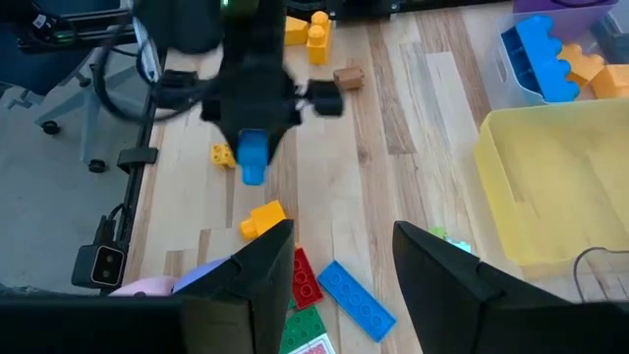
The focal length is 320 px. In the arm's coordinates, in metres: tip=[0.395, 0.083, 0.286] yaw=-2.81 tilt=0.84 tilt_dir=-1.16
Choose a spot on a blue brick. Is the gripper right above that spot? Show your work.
Blue brick: pixel (364, 308)
Where the gripper would land: (346, 310)
Gap right in the picture ≈ 0.020 m
Gap up in the picture ≈ 0.003 m
Picture right, in the arm's axes = (cos(yaw), sin(yaw)) = (cos(-2.81), sin(-2.81)) = (-0.946, -0.326)
Picture up, in the arm's axes = (-sin(yaw), cos(yaw)) = (0.326, -0.946)
Move = gap right · picture right + gap up · picture up = 0.020 · (-0.946, -0.326) + 0.003 · (0.326, -0.946) = (-0.018, -0.009) m
Target = tip + move = (0.395, 0.083) + (-0.018, -0.009) = (0.377, 0.074) m
Length of the move = √((-0.018)² + (-0.009)²) = 0.02012 m
Lined up (within 0.02 m)? 0.02012 ≥ 0.02, so no
